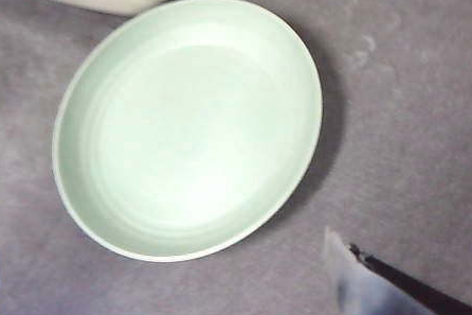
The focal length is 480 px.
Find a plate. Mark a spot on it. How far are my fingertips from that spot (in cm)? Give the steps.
Where the fingertips would meet: pixel (165, 249), depth ≈ 13.4 cm
Plate: pixel (186, 127), depth ≈ 35.2 cm
Ahead = object depth - fingertip depth = 35.2 - 13.4 = 21.8 cm
Right of the fingertips ≈ 1.5 cm
Down from the fingertips ≈ -4.8 cm
Straight-line distance = √(ahead² + right² + down²) = √(21.8² + 1.5² + (-4.8)²) = 22.4 cm
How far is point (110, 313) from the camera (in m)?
0.33
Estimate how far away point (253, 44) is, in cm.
34.5
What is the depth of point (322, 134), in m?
0.31
